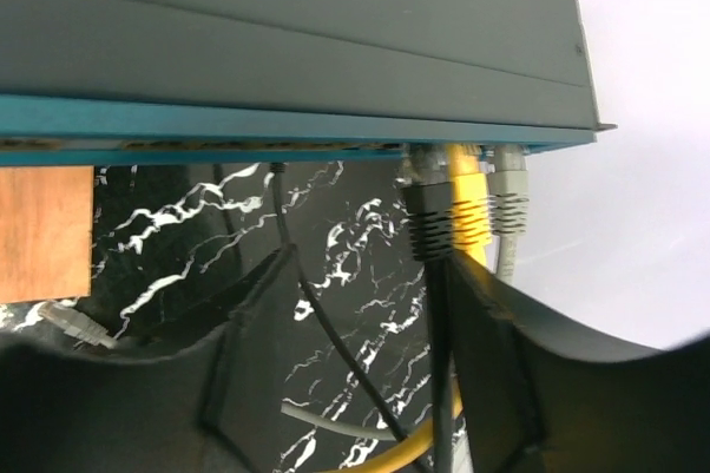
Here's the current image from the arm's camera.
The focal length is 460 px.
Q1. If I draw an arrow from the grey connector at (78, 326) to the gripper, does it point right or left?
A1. right

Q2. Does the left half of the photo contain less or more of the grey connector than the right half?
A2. more

